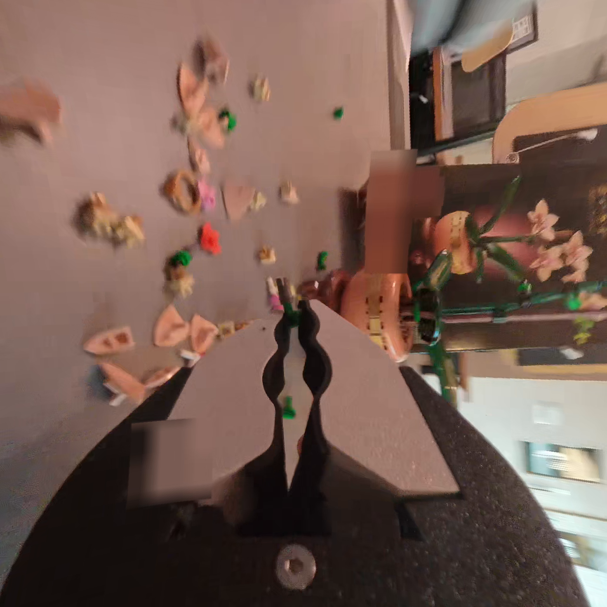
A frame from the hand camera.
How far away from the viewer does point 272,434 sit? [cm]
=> 7.1 cm
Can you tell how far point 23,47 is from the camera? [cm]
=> 11.1 cm
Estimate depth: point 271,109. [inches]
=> 9.7 in
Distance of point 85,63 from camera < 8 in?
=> yes
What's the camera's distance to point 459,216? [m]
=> 0.351 m
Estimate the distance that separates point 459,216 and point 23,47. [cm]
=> 34.3 cm
